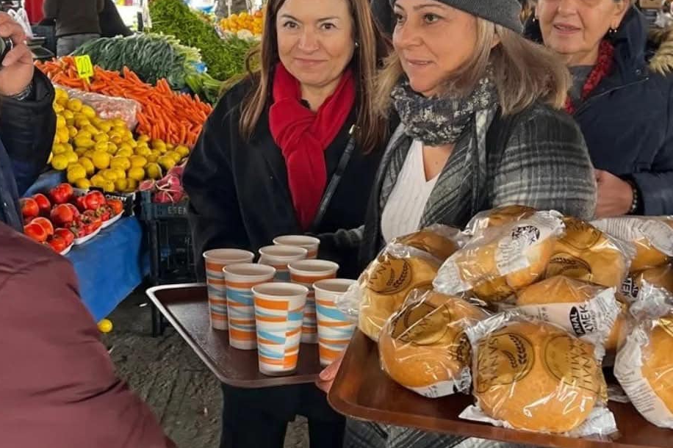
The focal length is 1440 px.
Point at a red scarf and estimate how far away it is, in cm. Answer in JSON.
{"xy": [306, 135], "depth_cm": 266.7}
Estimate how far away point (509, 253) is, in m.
1.91
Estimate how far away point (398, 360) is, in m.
1.86
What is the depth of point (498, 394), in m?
1.78
